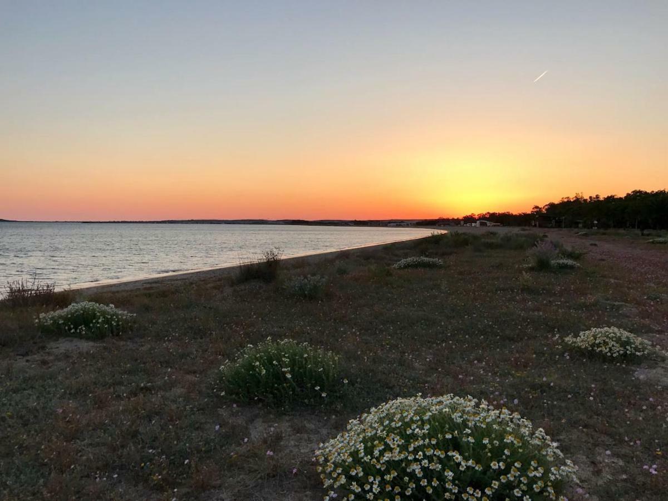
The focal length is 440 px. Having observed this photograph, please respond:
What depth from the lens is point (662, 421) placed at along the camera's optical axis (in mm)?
4957

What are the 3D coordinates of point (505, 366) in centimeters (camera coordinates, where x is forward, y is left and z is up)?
(698, -271, -183)

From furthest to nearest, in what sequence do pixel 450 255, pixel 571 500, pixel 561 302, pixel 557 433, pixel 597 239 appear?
pixel 597 239, pixel 450 255, pixel 561 302, pixel 557 433, pixel 571 500

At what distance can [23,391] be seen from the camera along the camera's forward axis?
5.85m

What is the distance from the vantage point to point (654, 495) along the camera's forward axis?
12.0 ft

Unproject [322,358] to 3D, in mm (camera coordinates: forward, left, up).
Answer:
(6137, 166, -1493)

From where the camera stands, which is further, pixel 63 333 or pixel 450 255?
pixel 450 255

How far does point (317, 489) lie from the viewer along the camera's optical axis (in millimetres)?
3807

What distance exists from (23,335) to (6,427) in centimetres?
432

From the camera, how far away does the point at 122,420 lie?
16.2ft

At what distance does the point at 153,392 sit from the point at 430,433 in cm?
391

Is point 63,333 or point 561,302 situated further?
point 561,302

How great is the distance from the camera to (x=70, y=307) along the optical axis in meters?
9.20

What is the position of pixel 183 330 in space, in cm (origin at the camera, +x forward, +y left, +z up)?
(925, 314, -168)

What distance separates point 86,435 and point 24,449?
53 cm

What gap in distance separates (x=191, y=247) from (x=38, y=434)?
185ft

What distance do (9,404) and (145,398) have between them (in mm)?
1568

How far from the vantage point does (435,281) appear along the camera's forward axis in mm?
15664

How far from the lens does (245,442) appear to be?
4.55 metres

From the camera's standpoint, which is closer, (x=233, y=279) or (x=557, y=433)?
(x=557, y=433)

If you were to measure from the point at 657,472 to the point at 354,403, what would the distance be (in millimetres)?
3054

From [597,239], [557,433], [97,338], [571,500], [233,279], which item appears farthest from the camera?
[597,239]

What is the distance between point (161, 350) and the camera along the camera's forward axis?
304 inches
